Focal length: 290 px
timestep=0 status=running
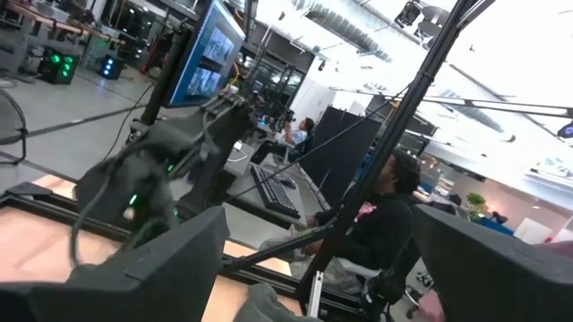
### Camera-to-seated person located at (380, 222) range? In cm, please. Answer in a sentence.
The camera is 150.0 cm from the seated person located at (380, 222).

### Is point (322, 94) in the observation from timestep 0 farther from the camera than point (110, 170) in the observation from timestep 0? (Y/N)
Y.

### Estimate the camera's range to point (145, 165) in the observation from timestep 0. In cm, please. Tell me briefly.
The depth is 37.6 cm.

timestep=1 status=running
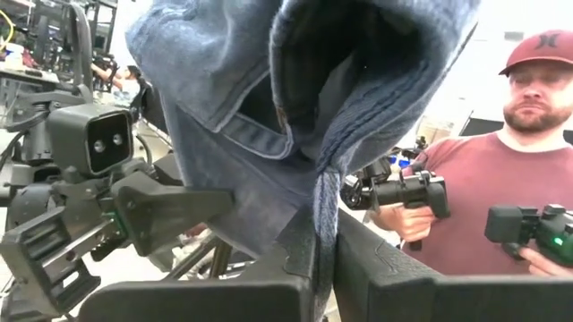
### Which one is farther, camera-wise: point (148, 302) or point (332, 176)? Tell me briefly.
Probably point (332, 176).

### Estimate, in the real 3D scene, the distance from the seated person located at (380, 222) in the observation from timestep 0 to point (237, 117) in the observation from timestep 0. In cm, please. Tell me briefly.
About 115.7 cm, straight-line.

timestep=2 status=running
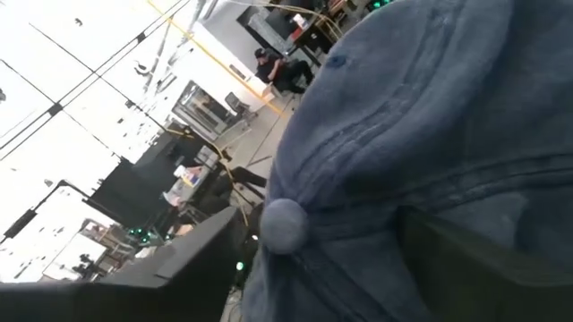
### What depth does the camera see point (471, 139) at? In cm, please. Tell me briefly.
Roughly 9.7 cm from the viewpoint.

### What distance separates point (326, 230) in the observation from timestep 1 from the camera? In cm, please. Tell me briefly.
Looks like 8.6 cm.

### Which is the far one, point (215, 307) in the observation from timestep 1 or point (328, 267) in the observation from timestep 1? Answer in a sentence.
The farther one is point (328, 267) in the observation from timestep 1.

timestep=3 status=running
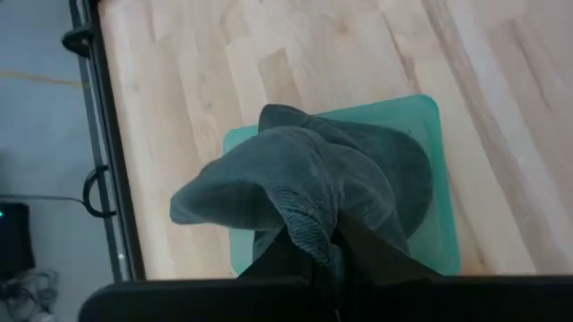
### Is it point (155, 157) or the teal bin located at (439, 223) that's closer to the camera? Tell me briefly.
the teal bin located at (439, 223)

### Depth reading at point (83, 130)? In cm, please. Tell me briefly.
Around 190.5 cm.

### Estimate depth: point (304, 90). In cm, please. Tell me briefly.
It's about 41.9 cm away.

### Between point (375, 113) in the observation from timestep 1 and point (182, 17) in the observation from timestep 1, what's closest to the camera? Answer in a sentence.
Point (375, 113) in the observation from timestep 1 is nearer the lens.

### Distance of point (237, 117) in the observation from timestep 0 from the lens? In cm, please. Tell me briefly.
58.4 cm, roughly.

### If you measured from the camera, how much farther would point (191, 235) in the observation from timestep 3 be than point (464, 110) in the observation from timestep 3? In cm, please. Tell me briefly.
By about 12.7 cm.

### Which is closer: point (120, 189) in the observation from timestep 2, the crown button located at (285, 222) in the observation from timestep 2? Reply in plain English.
The crown button located at (285, 222) in the observation from timestep 2, by the look of it.

